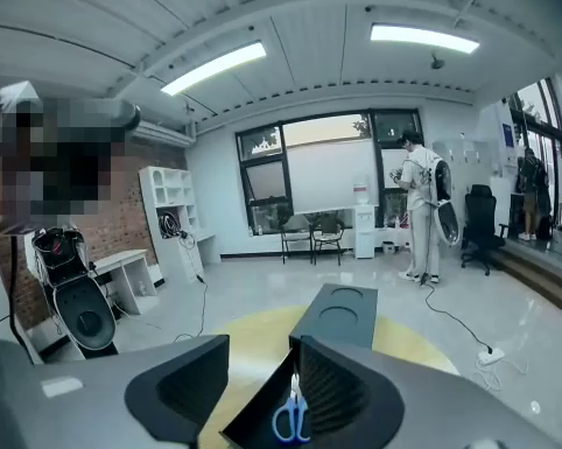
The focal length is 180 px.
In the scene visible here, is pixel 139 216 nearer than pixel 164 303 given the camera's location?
No

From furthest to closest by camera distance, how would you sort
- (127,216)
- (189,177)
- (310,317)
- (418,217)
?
(189,177) > (127,216) > (418,217) > (310,317)

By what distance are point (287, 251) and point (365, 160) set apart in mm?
2138

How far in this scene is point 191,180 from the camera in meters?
3.35

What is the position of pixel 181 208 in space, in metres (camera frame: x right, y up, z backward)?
(-1.781, 0.334, -2.870)

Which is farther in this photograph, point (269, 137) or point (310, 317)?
point (269, 137)

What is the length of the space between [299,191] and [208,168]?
183.9 cm

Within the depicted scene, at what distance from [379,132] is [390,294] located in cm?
266.6

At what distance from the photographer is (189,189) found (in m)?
3.03

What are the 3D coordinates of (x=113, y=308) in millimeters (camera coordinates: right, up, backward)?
(-2064, -980, -1440)

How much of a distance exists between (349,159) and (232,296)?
291.2 centimetres

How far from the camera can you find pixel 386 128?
8.928 feet

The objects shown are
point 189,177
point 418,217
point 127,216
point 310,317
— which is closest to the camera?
point 310,317

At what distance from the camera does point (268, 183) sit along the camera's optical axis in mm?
3359

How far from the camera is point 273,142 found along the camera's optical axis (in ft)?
10.44

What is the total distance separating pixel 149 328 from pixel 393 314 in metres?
2.32

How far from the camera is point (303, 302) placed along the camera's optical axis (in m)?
1.63

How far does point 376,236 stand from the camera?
2783 mm

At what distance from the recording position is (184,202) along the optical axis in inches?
113.14

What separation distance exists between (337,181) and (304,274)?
1809 millimetres

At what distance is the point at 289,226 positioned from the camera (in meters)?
2.93

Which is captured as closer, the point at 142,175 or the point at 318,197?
the point at 142,175

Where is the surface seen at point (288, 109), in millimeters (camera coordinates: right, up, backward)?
(163, 2053, -2896)
